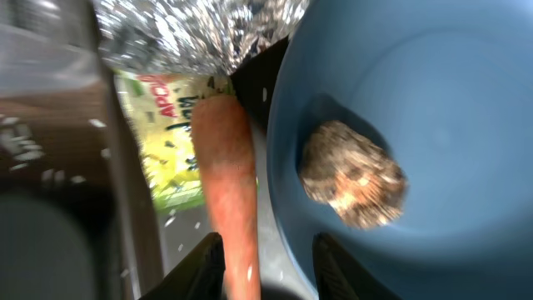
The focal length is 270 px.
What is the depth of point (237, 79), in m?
0.14
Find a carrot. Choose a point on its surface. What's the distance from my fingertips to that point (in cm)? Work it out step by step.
Where the fingertips would meet: pixel (265, 246), depth: about 9.5 cm
Carrot: pixel (222, 142), depth: about 12.0 cm
Forward = object depth - fingertip depth = 12.0 - 9.5 = 2.5 cm
Right of the fingertips: about -1.9 cm
Down from the fingertips: about -3.7 cm
Straight-line distance = sqrt(forward^2 + right^2 + down^2) = sqrt(2.5^2 + (-1.9)^2 + (-3.7)^2) = 4.9 cm
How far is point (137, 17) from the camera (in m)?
0.11
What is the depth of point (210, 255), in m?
0.07
